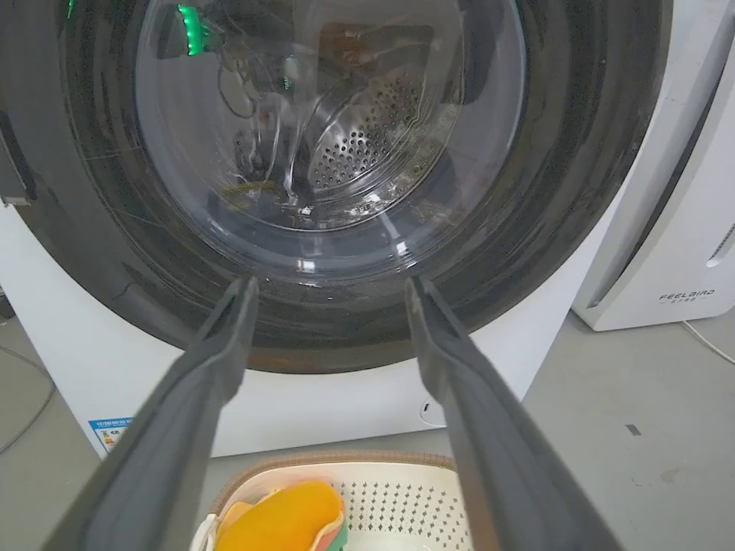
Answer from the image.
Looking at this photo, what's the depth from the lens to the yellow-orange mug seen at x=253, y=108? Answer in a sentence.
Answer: I can't tell, because I don't see any yellow-orange mug.
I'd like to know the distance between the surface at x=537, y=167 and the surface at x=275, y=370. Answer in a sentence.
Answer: Going straight from the surface at x=537, y=167 to the surface at x=275, y=370 covers 0.318 m.
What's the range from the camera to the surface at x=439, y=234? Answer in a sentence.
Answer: The distance from the camera to the surface at x=439, y=234 is 0.387 m.
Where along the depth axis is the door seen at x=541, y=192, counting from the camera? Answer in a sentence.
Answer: In camera coordinates, the door seen at x=541, y=192 has a depth of 0.340 m.
